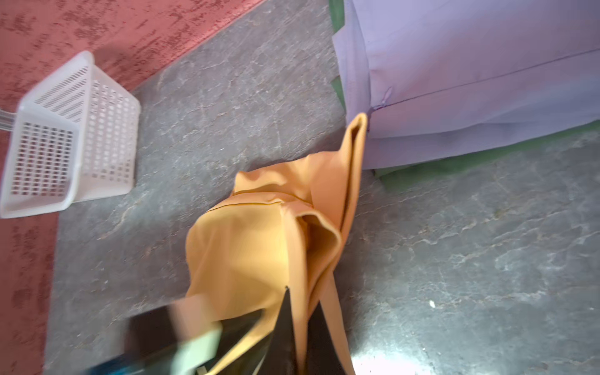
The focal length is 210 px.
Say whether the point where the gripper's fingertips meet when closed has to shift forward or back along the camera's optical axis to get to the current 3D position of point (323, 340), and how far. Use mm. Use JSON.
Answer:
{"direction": "back", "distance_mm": 28}

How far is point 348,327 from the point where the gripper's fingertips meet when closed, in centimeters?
17.8

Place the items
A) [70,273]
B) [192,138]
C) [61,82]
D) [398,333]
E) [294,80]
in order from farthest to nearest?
[70,273] > [61,82] > [192,138] > [294,80] > [398,333]

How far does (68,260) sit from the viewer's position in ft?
1.693

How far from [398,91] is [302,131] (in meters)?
0.131

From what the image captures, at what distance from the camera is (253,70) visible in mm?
341

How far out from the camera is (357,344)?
0.227 metres

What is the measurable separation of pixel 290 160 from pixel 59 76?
51.0 cm

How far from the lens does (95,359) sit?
16.44 inches

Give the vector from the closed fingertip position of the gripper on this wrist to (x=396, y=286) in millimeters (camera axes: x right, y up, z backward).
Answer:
(103, -49, -123)

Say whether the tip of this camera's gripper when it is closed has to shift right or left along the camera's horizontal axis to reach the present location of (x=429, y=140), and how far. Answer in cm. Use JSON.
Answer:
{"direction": "right", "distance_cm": 11.5}

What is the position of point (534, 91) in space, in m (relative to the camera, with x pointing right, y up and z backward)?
(0.157, 0.056, -0.138)

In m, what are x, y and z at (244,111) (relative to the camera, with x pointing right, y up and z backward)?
(-0.084, 0.107, -0.338)

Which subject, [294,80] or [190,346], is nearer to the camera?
[190,346]

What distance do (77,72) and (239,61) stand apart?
330mm

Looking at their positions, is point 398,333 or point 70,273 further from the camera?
point 70,273

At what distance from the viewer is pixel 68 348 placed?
0.464 metres

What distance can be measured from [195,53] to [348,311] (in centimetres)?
48.3

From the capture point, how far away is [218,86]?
1.218 ft

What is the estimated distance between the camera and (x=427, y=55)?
7.24 inches

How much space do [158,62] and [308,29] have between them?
0.368 meters

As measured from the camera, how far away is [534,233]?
0.180 m

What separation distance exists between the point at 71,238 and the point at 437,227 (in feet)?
2.533

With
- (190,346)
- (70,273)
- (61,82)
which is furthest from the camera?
(70,273)

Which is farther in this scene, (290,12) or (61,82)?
(61,82)

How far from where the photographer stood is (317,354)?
62mm

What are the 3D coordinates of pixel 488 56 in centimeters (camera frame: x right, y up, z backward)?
(14.4, 8.9, -15.7)
